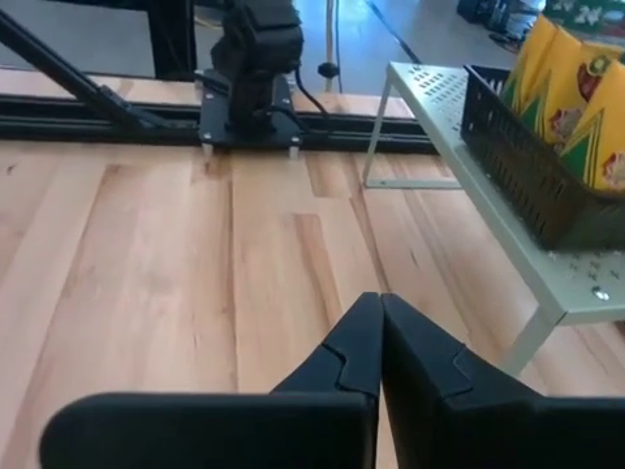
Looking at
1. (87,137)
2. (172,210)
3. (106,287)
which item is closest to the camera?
(106,287)

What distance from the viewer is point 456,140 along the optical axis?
0.32 meters

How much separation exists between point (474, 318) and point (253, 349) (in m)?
0.21

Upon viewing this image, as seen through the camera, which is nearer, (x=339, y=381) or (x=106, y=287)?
(x=339, y=381)

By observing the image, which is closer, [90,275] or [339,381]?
[339,381]

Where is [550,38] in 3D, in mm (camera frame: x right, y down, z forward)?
(139, -115, 236)

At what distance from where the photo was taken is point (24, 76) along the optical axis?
60.5 centimetres

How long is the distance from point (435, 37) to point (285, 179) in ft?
11.96

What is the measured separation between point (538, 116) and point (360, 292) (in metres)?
0.22

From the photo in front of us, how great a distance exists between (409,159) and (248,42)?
26.5 centimetres

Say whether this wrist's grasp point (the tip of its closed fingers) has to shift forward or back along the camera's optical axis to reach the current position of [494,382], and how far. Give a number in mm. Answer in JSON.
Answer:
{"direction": "back", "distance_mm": 48}

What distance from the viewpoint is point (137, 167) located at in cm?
49.8

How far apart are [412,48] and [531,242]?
3.42 metres

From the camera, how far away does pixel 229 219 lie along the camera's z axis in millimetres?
451

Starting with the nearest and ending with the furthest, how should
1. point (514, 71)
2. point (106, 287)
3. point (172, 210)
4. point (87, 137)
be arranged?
point (514, 71), point (106, 287), point (172, 210), point (87, 137)

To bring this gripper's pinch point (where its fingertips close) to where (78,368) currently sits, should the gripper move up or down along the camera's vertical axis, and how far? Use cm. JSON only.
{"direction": "down", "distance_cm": 7.6}

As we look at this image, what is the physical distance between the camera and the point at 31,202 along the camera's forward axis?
17.13 inches

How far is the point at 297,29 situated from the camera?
18.72 inches

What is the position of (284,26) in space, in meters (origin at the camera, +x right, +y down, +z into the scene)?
(-0.030, -0.228, 0.467)

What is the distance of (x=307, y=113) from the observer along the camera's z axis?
59.8cm

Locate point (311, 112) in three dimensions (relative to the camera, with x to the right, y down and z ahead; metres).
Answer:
(0.000, -0.174, 0.605)

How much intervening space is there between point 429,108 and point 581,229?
0.18 m

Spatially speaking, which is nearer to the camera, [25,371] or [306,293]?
[25,371]

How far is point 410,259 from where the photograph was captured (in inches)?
17.23

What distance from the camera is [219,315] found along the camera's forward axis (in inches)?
14.18

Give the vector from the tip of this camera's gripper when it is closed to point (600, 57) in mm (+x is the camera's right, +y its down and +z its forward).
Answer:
(137, -115, 108)

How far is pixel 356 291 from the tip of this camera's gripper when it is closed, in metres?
0.29
